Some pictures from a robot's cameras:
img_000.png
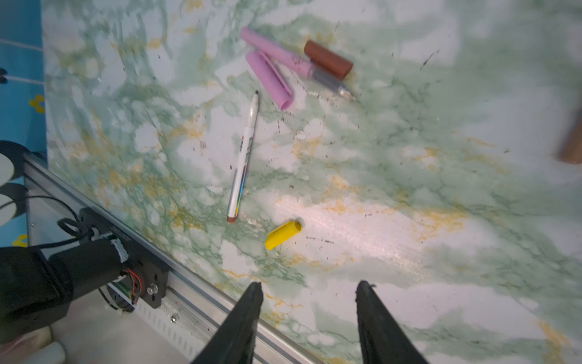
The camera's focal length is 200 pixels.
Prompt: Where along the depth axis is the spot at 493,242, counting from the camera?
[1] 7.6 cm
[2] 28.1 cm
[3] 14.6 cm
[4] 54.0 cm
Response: [3] 14.6 cm

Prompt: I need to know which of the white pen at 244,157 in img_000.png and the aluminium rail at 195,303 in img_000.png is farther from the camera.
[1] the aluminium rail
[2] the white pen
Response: [1] the aluminium rail

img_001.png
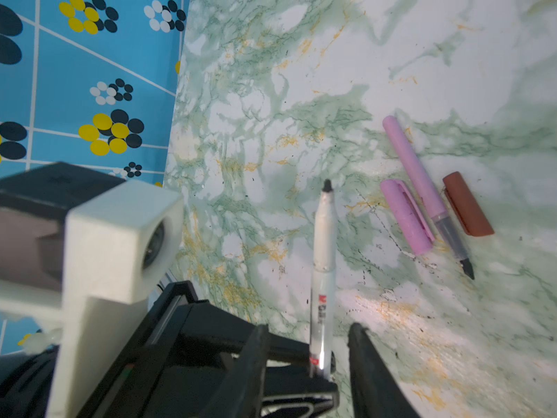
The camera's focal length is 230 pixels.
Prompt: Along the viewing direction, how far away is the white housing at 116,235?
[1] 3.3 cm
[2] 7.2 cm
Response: [2] 7.2 cm

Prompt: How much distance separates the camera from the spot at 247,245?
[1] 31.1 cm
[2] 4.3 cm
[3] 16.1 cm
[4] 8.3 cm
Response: [1] 31.1 cm

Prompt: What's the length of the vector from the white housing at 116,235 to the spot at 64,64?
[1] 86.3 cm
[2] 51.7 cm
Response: [2] 51.7 cm

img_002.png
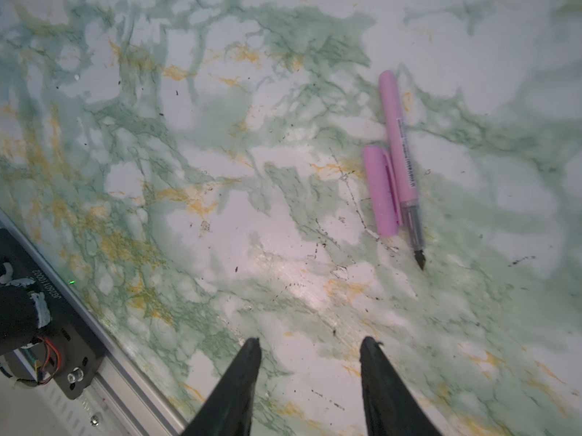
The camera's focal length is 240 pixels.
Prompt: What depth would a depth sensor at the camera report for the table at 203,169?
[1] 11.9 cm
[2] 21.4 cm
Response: [2] 21.4 cm

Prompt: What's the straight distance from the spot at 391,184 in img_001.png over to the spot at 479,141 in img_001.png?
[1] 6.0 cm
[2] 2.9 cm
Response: [1] 6.0 cm

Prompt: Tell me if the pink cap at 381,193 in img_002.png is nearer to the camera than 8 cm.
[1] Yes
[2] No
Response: [2] No

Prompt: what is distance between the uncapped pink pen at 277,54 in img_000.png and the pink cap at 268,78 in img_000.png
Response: 2.0 cm.

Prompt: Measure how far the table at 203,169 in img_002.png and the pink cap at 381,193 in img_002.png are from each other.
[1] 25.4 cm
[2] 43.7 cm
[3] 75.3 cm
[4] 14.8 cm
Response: [4] 14.8 cm

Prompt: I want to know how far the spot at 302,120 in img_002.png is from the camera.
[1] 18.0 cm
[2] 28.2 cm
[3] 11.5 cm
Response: [1] 18.0 cm

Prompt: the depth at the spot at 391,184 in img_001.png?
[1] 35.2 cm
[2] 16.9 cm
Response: [2] 16.9 cm

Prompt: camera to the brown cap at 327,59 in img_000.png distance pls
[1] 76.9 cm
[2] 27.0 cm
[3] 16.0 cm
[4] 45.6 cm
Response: [3] 16.0 cm

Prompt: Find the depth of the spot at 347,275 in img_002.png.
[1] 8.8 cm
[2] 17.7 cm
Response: [2] 17.7 cm

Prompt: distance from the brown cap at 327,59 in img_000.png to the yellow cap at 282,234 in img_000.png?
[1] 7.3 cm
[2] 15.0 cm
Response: [2] 15.0 cm

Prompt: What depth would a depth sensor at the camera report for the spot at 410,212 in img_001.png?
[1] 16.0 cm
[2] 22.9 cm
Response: [1] 16.0 cm

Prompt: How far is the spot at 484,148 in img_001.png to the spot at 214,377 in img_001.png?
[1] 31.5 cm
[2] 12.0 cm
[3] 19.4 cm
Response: [3] 19.4 cm

